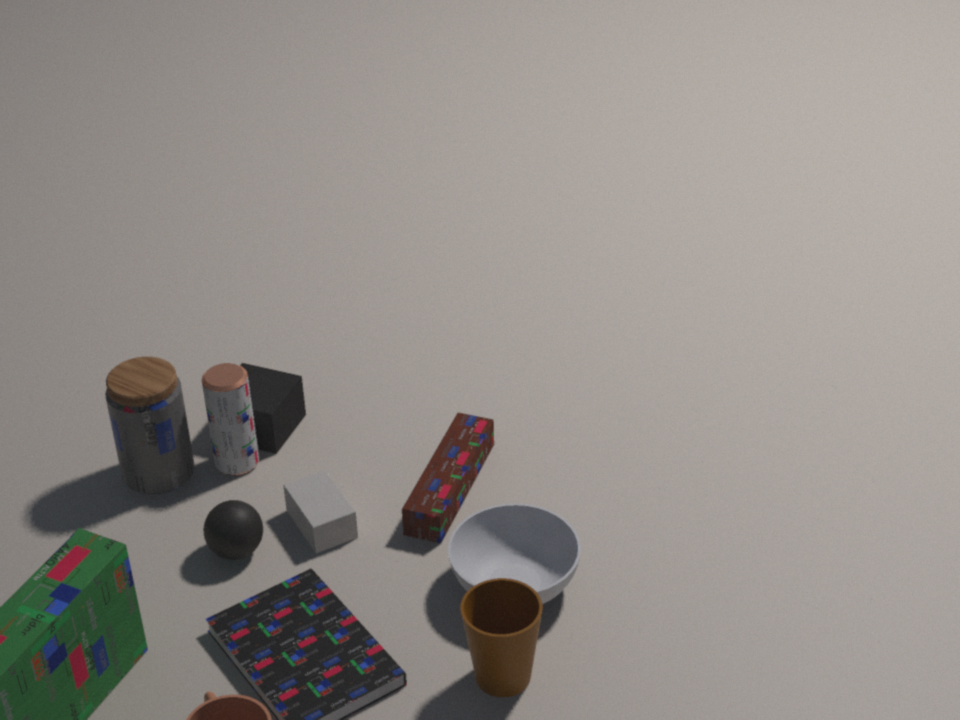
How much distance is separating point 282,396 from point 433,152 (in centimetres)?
72.1

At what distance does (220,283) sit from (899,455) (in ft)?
3.125

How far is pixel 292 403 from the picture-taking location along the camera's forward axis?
2.001 m

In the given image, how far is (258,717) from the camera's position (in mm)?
1553

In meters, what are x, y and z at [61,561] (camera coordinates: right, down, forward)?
(-0.414, 0.200, 1.623)

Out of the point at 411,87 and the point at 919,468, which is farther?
the point at 411,87

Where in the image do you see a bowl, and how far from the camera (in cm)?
[516, 548], 182.8 cm

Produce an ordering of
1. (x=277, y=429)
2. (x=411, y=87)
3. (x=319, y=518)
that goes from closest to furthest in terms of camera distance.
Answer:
(x=319, y=518) → (x=277, y=429) → (x=411, y=87)

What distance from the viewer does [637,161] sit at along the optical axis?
2.535m

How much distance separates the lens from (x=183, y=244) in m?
2.376

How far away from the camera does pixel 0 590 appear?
181.0 centimetres

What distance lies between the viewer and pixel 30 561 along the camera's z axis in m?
1.847

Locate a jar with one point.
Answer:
[149,425]

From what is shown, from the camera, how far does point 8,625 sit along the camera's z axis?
61.17 inches

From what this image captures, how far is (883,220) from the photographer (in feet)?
7.806

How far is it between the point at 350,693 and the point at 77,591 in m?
0.290

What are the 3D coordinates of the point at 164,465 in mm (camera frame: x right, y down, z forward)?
(-367, 123, 1906)

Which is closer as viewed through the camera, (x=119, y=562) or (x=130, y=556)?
(x=119, y=562)

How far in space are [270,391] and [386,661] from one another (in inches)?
17.12
